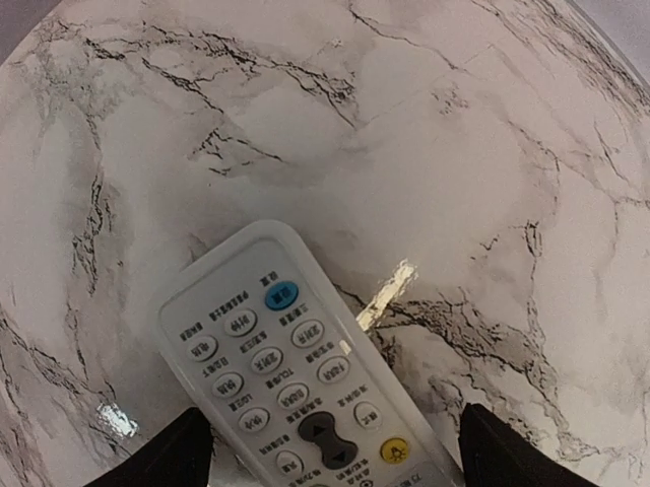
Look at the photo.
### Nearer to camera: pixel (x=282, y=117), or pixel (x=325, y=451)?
pixel (x=325, y=451)

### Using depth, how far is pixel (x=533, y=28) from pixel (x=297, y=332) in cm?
17.7 cm

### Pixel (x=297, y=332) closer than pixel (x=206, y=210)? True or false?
true

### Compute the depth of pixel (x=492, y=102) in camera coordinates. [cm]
11.9 cm

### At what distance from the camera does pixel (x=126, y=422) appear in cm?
9.7 cm

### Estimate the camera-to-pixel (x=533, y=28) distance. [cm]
12.7 cm

